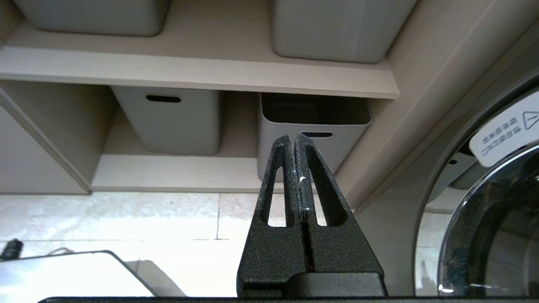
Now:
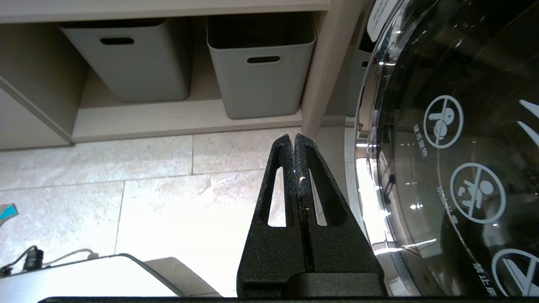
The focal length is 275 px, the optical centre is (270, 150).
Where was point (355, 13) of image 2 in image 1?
[429, 110]
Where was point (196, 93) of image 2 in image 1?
[226, 150]
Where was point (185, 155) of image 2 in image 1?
[210, 215]
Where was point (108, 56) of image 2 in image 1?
[148, 111]
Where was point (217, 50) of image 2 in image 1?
[271, 123]
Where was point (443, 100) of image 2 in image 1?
out of view
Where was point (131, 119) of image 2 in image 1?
[156, 171]
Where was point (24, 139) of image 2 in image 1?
[39, 185]
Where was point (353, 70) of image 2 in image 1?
[436, 177]
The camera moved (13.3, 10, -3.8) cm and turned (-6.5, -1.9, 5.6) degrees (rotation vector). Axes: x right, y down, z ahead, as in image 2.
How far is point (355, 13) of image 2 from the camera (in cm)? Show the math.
In image 1: (429, 110)
Lens distortion: small
Corrected for the turn = (429, 110) rotated by (6.5, 1.9, -5.6) degrees = (439, 60)
Disparity in x = 439 - 355 = 84 px
Pixels from centre = 439 - 270 = 169 px
Depth = (focal length · move right - pixels from centre · move ahead) / disparity = (275 · 13.3 - 169 · (-3.8)) / 84 = (3657.5 - (-642.2)) / 84 = 4299.7 / 84 = 51.2 cm
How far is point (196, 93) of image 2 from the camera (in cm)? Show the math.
In image 1: (226, 150)
Lens distortion: small
Corrected for the turn = (226, 150) rotated by (6.5, 1.9, -5.6) degrees = (234, 123)
Disparity in x = 234 - 196 = 38 px
Pixels from centre = 234 - 270 = -36 px
Depth = (focal length · move right - pixels from centre · move ahead) / disparity = (275 · 13.3 - (-36) · (-3.8)) / 38 = (3657.5 - 136.8) / 38 = 3520.7 / 38 = 92.6 cm
